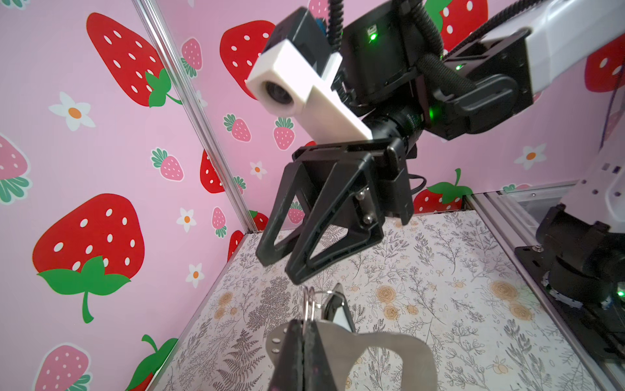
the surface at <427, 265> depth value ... 48.3 cm
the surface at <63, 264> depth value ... 37.7 cm
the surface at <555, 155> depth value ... 53.5 cm
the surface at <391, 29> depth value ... 17.1 cm
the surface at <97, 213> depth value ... 43.2 cm
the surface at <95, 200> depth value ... 43.0 cm
